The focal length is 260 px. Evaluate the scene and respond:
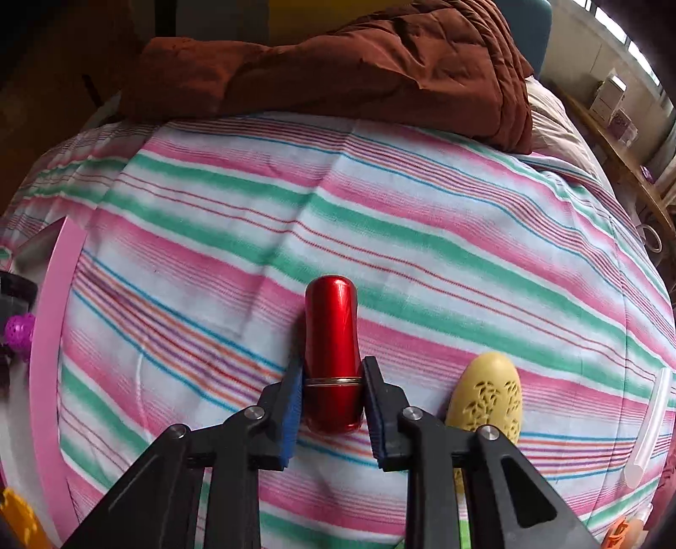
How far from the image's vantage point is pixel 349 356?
108mm

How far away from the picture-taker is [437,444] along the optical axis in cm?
6.1

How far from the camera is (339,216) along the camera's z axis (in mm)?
155

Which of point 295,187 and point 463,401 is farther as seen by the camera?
point 295,187

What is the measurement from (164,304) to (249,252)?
6.2 cm

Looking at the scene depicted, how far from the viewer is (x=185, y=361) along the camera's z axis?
0.12 meters

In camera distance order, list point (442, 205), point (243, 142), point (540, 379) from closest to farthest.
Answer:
point (540, 379)
point (442, 205)
point (243, 142)

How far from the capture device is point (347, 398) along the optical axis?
3.96 inches

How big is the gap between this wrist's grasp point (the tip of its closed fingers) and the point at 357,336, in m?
0.02

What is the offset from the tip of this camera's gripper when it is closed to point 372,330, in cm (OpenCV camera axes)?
(2.0, -1.9, 0.3)

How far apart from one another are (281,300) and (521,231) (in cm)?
18.1

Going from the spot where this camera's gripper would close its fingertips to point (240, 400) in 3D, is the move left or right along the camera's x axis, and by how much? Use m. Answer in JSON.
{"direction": "left", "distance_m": 0.047}

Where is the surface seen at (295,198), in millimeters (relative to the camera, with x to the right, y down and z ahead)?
(-24, -63, 160)

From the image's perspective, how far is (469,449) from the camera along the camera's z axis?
6.3cm

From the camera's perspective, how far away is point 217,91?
0.17 meters

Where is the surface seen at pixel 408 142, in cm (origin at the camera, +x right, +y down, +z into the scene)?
(6.4, -12.8, 18.5)

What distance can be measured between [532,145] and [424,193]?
0.683 feet

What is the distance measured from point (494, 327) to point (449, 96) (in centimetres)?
19.4

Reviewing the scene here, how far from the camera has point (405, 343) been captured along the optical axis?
0.426 feet

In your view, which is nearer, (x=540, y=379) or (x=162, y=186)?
(x=540, y=379)

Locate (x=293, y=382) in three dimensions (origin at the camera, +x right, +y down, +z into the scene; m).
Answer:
(-0.015, 0.034, 0.096)

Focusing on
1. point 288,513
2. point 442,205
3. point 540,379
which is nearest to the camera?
point 288,513

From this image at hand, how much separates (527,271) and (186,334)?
0.22m

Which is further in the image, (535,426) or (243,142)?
(243,142)

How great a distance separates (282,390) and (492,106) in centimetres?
28.5

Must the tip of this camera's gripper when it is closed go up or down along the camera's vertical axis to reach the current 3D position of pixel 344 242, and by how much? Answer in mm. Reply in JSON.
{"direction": "up", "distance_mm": 67}

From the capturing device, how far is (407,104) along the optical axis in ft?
0.56
